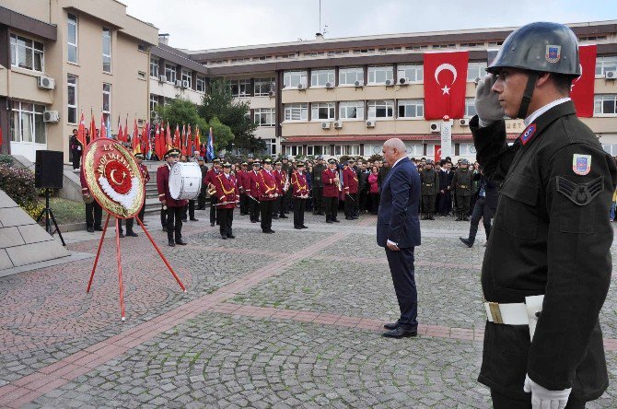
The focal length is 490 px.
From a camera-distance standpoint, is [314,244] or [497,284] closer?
[497,284]

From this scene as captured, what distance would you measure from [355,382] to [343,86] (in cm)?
4308

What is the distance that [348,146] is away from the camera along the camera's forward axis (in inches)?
1805

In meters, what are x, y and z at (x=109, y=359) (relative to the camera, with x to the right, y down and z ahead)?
(-1.89, 1.47, 4.66)

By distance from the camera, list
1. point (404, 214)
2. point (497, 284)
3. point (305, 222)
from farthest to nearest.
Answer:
1. point (305, 222)
2. point (404, 214)
3. point (497, 284)

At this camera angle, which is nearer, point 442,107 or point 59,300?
point 59,300

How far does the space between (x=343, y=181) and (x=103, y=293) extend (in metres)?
12.3

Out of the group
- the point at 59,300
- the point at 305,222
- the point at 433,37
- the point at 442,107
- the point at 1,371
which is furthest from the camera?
the point at 433,37

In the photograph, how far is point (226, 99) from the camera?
4116 cm

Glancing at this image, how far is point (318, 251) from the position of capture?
1077cm

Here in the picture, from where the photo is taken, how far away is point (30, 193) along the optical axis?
1367 cm

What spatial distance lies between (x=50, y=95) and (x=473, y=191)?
2452cm

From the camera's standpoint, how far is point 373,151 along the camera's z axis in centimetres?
4456

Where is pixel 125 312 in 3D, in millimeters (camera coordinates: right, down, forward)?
(-2288, 1354, 6168)

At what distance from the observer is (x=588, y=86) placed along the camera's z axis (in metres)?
22.1

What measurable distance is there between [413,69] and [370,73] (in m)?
3.89

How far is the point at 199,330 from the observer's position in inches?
217

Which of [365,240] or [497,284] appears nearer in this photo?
[497,284]

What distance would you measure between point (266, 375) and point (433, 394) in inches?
55.1

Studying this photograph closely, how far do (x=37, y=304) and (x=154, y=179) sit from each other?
18394 mm

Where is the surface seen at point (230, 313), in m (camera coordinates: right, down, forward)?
(-0.97, 1.36, 6.14)

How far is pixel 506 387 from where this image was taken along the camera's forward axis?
1981mm

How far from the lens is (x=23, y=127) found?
28.1 m
